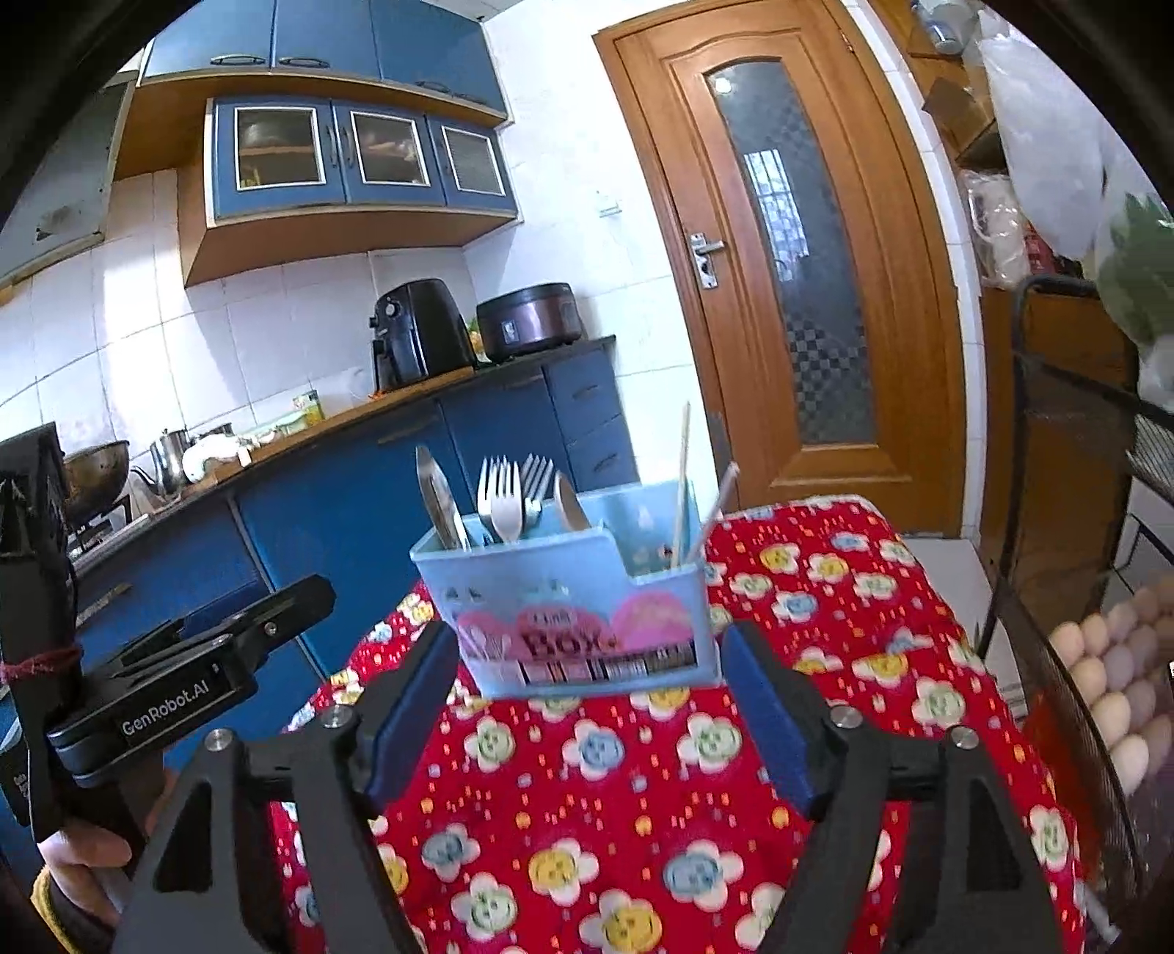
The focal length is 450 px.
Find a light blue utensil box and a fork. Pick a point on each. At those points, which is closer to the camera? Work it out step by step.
Light blue utensil box: pixel (556, 610), depth ≈ 27.1 cm
Fork: pixel (507, 508), depth ≈ 32.0 cm
Depths: 27.1 < 32.0
Closer to the camera: light blue utensil box
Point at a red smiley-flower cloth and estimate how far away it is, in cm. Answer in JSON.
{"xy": [629, 823], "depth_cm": 20.4}
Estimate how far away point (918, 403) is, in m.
1.053
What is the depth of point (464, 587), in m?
0.285
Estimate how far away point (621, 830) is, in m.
0.201
